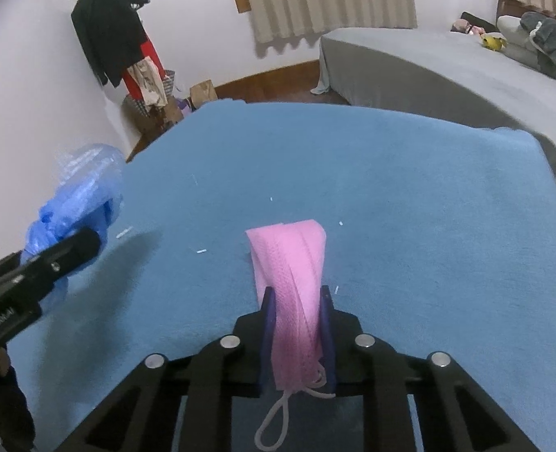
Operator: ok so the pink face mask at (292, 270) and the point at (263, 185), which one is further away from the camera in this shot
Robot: the point at (263, 185)
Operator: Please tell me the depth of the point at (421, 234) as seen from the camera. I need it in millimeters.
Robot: about 147 mm
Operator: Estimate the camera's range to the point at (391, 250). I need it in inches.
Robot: about 5.8 in
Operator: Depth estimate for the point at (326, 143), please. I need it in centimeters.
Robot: about 24.3 cm
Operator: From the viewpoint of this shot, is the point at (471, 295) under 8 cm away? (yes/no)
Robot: no
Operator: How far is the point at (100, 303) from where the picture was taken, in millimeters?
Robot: about 180 mm
